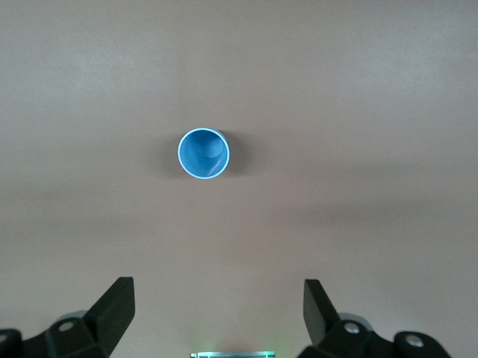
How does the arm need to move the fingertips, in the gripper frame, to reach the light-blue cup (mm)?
56 millimetres left; 73 millimetres up; 395 millimetres forward

